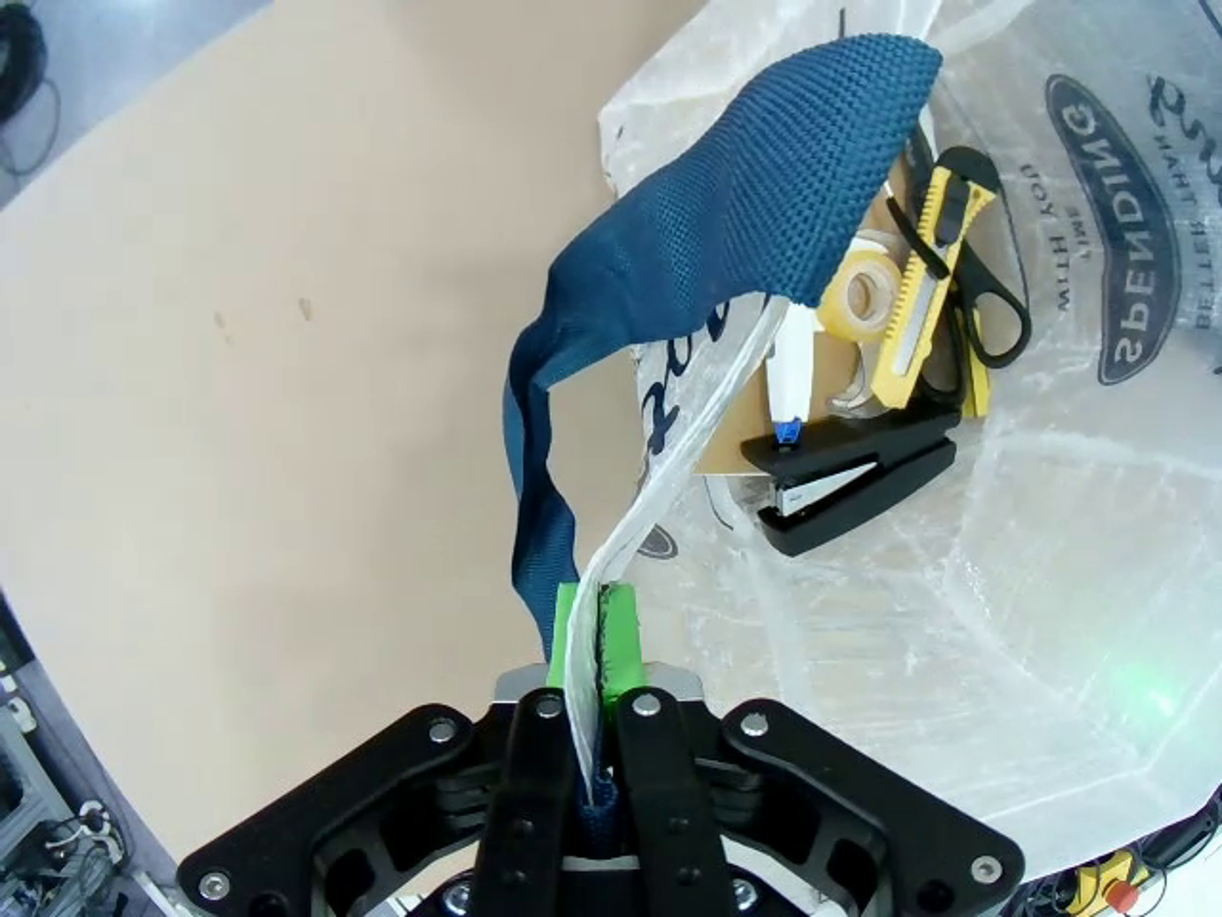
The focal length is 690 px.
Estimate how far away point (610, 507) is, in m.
0.38
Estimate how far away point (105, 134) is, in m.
0.33
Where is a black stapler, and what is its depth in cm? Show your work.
Position in the image: (850, 467)
Opposite edges: (846, 418), (874, 515)
Span in the image = √((874 - 846)² + (515 - 418)²) = 101 px
True span ≈ 5.0 cm
Distance from the camera = focal length × true span / span in the image = 690 × 5.0 / 101 = 34.2 cm
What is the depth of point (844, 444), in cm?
31.6
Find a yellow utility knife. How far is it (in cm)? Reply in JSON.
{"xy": [965, 182], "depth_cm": 28.6}
